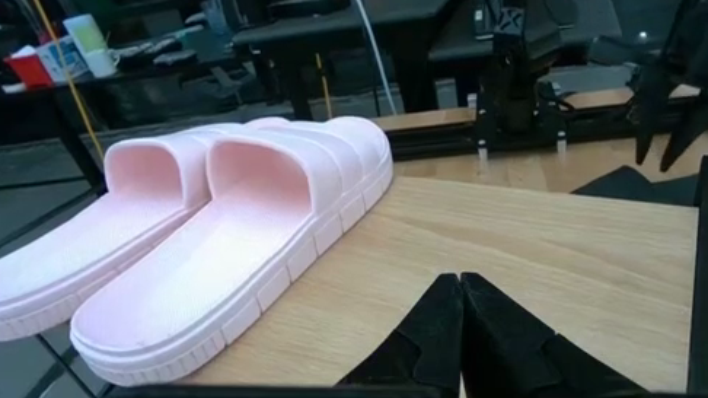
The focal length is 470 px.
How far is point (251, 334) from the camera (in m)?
0.25
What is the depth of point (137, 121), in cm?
356.6
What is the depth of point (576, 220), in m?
0.28
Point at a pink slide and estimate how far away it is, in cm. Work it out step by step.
Position in the image: (300, 175)
Opposite edges: (94, 371), (352, 118)
Size in pixels = √((352 − 94)² + (371 − 118)²) = 361 px
True size ≈ 21.6 cm
Depth = focal length × true size ÷ size in pixels = 470 × 21.6 ÷ 361 = 28.1 cm
